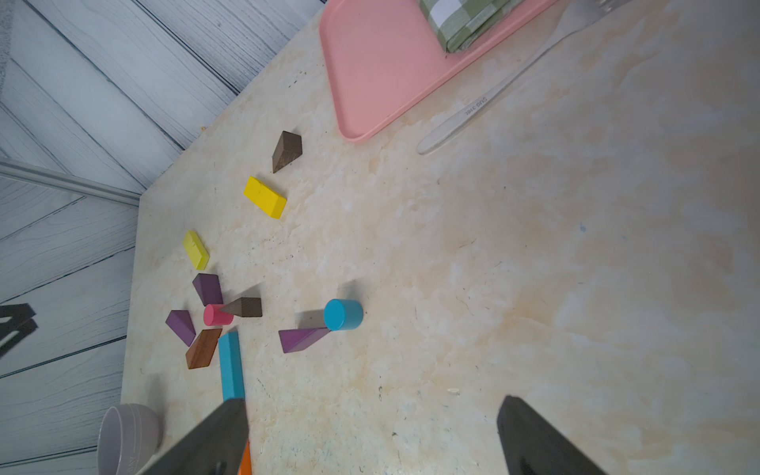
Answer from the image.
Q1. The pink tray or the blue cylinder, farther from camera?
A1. The pink tray.

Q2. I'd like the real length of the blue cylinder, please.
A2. 3.9 cm.

